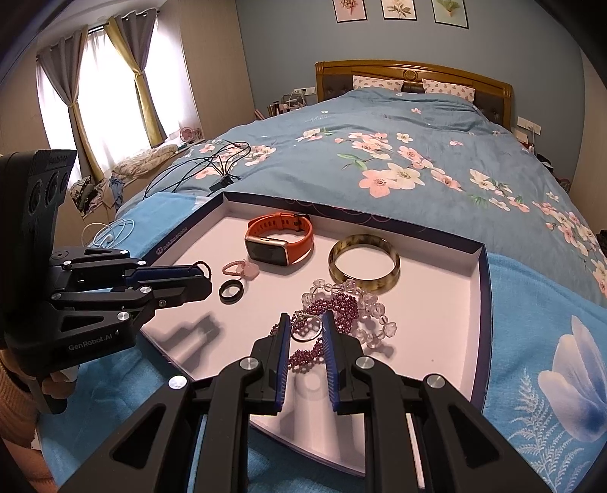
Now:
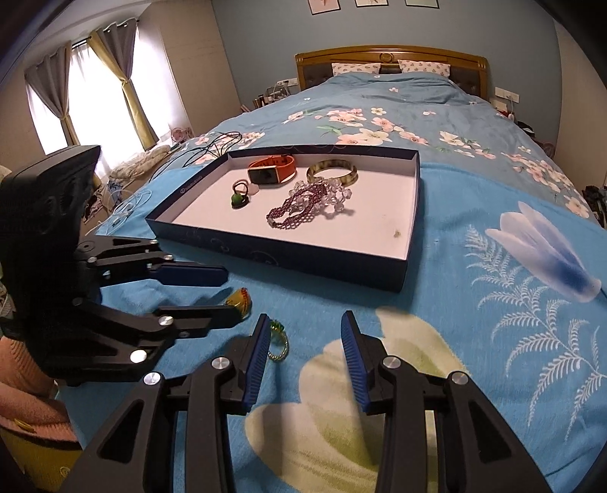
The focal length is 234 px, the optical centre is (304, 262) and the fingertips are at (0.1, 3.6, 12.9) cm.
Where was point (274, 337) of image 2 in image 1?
out of view
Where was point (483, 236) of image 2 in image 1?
[536, 389]
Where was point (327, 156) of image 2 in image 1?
[359, 229]
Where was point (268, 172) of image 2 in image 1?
[274, 247]
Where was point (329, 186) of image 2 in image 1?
[362, 302]
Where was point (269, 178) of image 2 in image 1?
[276, 254]
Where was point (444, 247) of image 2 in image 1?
[492, 411]
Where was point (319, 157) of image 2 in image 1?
[347, 229]
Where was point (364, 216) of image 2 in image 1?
[407, 362]
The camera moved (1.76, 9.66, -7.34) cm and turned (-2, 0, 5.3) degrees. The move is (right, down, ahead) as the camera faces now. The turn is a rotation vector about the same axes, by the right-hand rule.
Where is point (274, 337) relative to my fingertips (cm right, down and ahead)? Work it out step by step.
In image 1: out of view, so can't triangulate
Depth by eye ≈ 14.4 cm
Right of the camera ≈ -1.9 cm
Down from the camera ≈ 4.8 cm
Offset = (right, down, depth) − fingertips = (-1.9, 4.8, 14.4) − (0.1, 3.6, 12.9) = (-2.0, 1.2, 1.5) cm
Would the fingertips close on that exact spot? maybe
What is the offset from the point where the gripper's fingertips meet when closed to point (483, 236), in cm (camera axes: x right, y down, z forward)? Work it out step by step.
In image 1: (536, 389)
Lens distortion: too large to triangulate
Depth by eye ≈ 16.4 cm
Right of the camera ≈ 16.2 cm
Down from the camera ≈ -2.4 cm
Offset = (right, down, depth) − fingertips = (16.2, -2.4, 16.4) − (0.1, 3.6, 12.9) = (16.1, -6.0, 3.5) cm
Would the fingertips close on that exact spot? no
